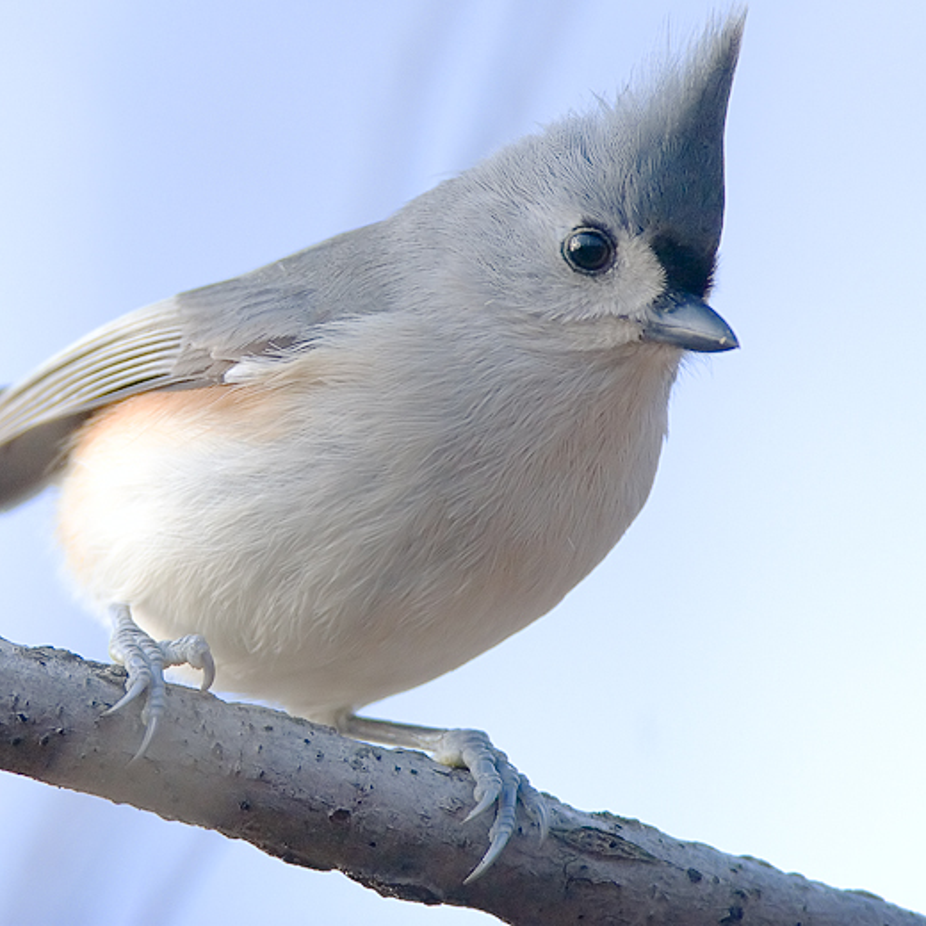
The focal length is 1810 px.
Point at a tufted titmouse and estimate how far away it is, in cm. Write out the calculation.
Position in the image: (374, 428)
Endpoints: (75, 577), (716, 243)
Size in the image = sqrt((716 - 75)^2 + (577 - 243)^2) = 723 px
Real size: about 8.8 cm
Depth = focal length * real size / size in the image = 1810 * 8.8 / 723 = 22.0 cm
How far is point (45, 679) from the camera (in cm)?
18.4
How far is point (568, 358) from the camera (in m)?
0.22
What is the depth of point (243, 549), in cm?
21.4
